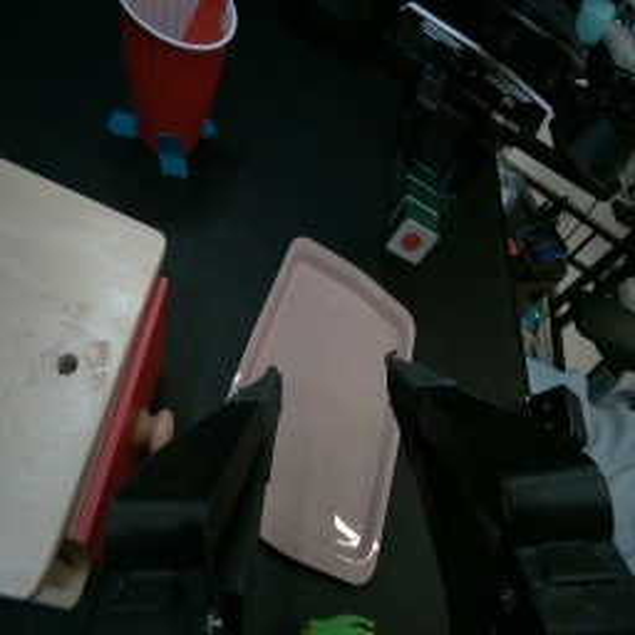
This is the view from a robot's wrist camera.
Question: Is a pink plate in the frame? Write 1 for yes and 0 for no.
Answer: 1

